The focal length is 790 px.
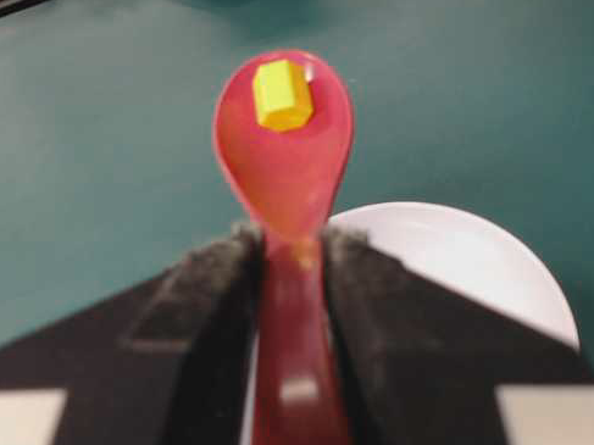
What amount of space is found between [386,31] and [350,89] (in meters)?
0.055

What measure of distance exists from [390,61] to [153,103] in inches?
6.57

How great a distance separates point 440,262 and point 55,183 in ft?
0.926

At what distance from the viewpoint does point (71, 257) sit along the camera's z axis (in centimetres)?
49.1

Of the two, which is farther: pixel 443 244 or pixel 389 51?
pixel 389 51

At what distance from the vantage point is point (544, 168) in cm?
43.5

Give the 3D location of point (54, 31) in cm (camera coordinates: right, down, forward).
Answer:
(-19.3, -15.3, 63.2)

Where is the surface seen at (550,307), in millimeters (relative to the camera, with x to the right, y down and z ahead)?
(105, 35, 328)

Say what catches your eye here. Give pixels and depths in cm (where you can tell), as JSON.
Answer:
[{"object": "yellow hexagonal prism block", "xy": [282, 95]}, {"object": "red-pink spoon", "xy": [286, 154]}, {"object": "white bowl", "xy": [467, 263], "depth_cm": 36.5}]

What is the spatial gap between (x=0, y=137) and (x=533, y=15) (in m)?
0.379

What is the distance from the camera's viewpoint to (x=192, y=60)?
56.6cm

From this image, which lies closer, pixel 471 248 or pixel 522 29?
pixel 471 248

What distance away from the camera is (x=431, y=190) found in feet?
1.465

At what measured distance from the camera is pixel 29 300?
48.1cm

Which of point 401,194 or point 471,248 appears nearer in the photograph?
point 471,248

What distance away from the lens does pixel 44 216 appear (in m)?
0.517

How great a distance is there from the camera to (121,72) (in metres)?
0.579

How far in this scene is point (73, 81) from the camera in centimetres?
58.8
